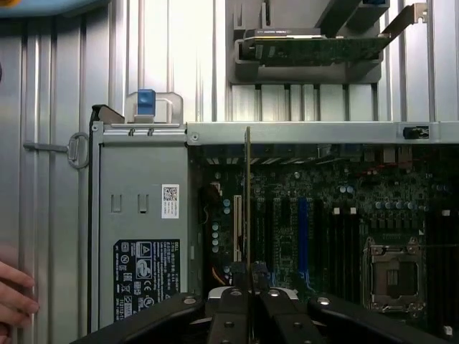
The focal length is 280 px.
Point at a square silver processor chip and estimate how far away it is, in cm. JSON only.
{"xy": [392, 271], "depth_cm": 35.2}
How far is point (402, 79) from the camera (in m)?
0.384
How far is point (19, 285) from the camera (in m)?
0.368
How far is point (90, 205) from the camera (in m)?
0.209
